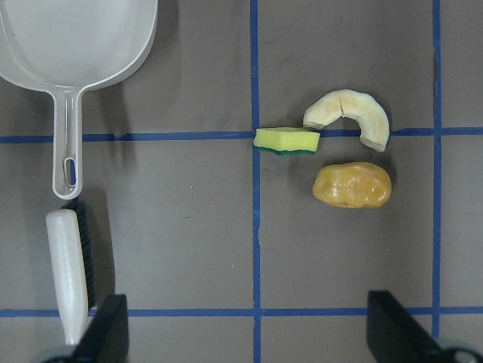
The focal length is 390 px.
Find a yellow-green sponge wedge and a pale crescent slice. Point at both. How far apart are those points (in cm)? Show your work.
Yellow-green sponge wedge: at (286, 140), depth ~ 47.4 cm
Pale crescent slice: at (352, 114), depth ~ 49.7 cm
Difference in the image plane ~ 9.3 cm
Depth difference = 49.7 - 47.4 = 2.3 cm
Distance = sqrt(difference in the image plane**2 + depth difference**2) = sqrt(9.3**2 + 2.3**2) = 9.6 cm
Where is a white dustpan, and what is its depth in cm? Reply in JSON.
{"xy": [71, 32], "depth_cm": 52.3}
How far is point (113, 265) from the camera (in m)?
0.535
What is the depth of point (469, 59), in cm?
51.3
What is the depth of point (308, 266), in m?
0.528
